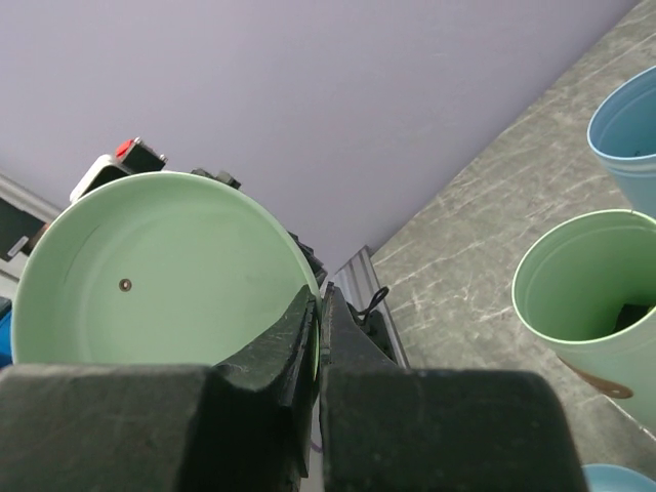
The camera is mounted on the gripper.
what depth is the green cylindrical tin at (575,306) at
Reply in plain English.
About 0.338 m from the camera.
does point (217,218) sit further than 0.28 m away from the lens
Nope.
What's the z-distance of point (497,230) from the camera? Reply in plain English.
The depth is 0.586 m.
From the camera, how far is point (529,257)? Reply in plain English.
0.316 m or so.
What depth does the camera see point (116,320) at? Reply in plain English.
Maybe 0.156 m.
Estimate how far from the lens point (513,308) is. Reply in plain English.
0.488 m or so.
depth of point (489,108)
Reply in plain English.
0.727 m.
